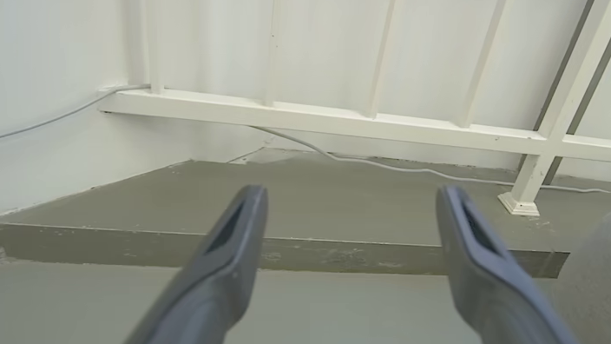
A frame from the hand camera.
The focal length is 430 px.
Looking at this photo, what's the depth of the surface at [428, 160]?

about 105.7 centimetres

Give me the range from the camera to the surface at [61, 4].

about 60.4 centimetres

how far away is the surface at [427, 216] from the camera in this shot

about 84.2 centimetres

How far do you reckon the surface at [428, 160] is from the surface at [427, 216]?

about 25.5 centimetres

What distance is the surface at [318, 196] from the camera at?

about 85.5 centimetres

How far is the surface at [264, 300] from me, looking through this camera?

about 70.4 centimetres

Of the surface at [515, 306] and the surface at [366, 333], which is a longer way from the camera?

the surface at [366, 333]

